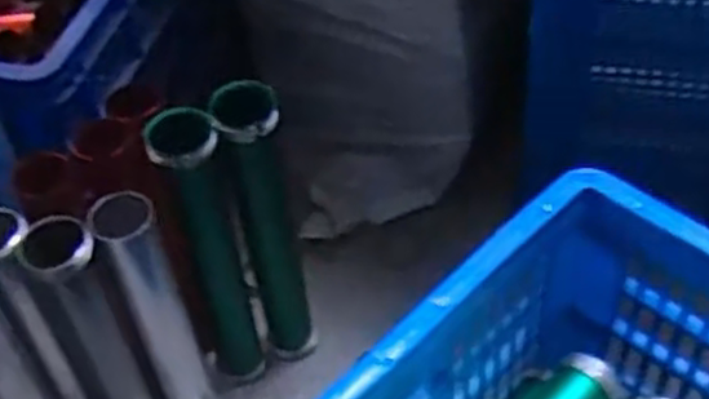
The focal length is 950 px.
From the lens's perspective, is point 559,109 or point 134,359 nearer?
point 134,359

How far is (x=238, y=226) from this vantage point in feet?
3.003

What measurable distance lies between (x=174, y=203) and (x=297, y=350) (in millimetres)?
276

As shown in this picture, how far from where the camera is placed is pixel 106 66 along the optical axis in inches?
35.50

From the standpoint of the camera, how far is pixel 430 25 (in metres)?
1.044

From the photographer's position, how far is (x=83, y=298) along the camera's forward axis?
0.794 meters

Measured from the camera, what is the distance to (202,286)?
929 mm

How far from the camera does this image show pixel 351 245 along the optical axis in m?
1.160

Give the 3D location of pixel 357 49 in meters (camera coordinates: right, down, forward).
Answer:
(0.003, -0.165, 1.051)

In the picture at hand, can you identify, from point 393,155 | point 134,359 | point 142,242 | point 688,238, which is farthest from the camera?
point 393,155

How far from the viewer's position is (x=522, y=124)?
1.052 m

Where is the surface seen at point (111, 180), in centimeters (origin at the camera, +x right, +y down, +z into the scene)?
(-20.9, -1.7, 80.9)

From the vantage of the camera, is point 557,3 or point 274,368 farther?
point 274,368

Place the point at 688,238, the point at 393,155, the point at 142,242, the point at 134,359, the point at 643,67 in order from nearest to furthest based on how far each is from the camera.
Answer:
the point at 688,238
the point at 142,242
the point at 134,359
the point at 643,67
the point at 393,155

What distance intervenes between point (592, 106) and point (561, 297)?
31.0 cm

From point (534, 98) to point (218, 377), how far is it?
455 millimetres

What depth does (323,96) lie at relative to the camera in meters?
1.105

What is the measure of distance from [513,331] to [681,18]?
1.229 feet

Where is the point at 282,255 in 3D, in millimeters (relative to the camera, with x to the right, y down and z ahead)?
(-73, 56, 962)

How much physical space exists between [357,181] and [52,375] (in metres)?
0.481

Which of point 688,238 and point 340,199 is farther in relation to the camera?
point 340,199

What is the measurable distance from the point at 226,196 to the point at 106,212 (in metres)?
0.157

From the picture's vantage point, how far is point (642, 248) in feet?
2.301
